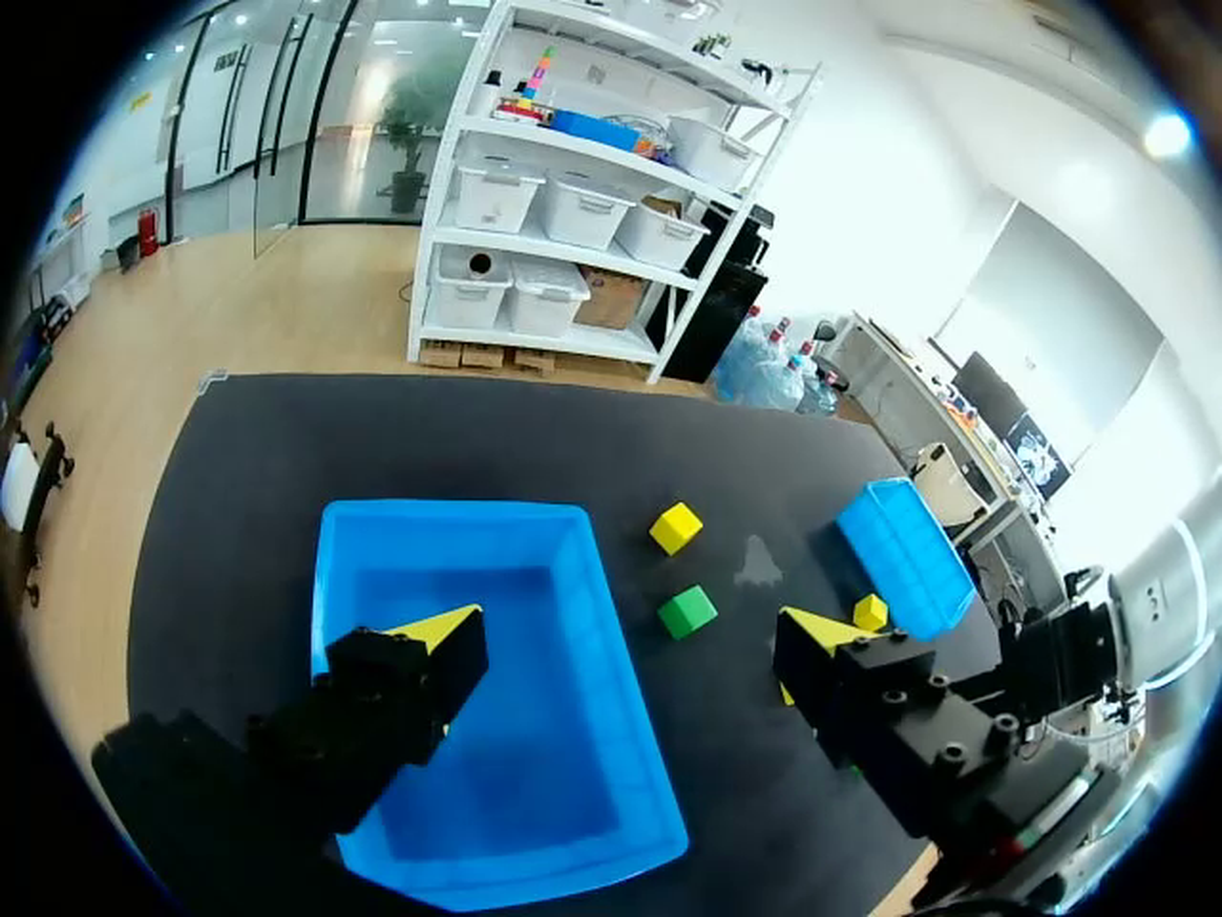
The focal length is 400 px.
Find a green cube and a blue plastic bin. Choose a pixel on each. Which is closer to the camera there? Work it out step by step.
Green cube: at (690, 610), depth ~ 29.4 cm
Blue plastic bin: at (902, 545), depth ~ 40.5 cm
Compare the depths: 29.4 < 40.5
Answer: green cube
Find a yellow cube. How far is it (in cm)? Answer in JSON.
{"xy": [676, 526], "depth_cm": 34.8}
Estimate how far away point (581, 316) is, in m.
1.659
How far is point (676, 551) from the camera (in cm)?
36.3
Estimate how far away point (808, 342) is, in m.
2.038
